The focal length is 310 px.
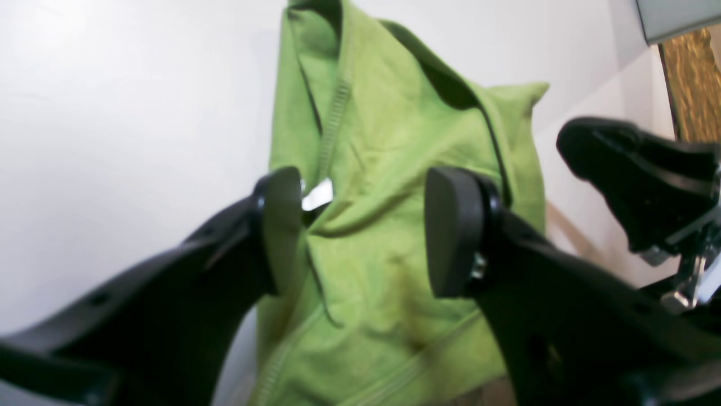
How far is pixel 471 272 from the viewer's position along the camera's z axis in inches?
3.28

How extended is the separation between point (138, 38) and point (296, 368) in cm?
16.3

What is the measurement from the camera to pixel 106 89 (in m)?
0.13

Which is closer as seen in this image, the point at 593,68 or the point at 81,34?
the point at 81,34

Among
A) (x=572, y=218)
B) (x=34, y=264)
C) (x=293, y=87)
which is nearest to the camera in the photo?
(x=34, y=264)

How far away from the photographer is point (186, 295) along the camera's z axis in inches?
2.46

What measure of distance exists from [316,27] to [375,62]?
36mm

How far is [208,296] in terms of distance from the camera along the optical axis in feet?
0.23

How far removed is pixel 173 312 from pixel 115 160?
4.09 inches

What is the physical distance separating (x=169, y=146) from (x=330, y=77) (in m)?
0.08

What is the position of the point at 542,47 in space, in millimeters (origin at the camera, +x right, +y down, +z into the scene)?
(165, -149, 285)

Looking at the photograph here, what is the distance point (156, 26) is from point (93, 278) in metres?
0.11

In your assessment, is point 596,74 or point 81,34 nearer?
point 81,34

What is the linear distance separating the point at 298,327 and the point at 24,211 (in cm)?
11.6

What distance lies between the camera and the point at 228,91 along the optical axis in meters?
0.15

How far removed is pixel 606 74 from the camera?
0.35 meters

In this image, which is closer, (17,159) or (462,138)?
(17,159)

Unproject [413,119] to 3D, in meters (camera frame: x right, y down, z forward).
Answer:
(0.028, -0.051, 0.179)

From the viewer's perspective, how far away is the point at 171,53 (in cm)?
14.0

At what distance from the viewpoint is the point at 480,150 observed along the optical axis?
17.1cm

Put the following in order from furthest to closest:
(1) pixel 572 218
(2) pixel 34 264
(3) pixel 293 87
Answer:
(1) pixel 572 218 → (3) pixel 293 87 → (2) pixel 34 264

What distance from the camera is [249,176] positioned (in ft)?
0.50

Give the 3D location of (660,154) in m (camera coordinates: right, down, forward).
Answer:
(0.176, -0.031, 0.180)
